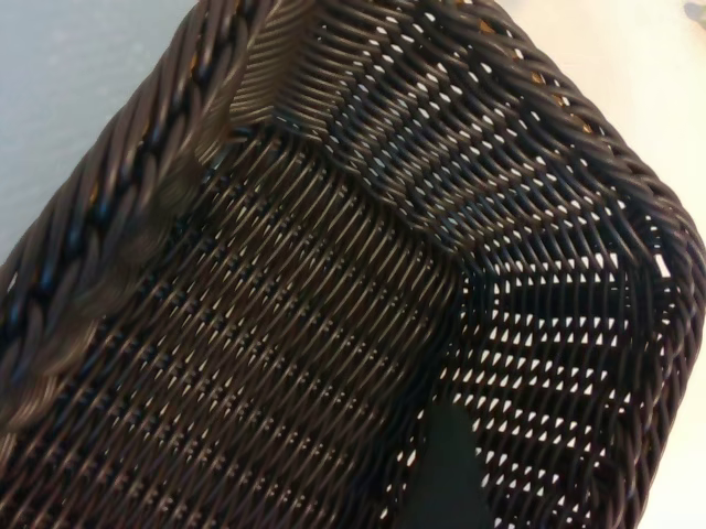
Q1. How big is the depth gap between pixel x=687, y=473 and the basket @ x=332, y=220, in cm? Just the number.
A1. 9.4

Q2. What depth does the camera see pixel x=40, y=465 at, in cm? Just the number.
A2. 22.0

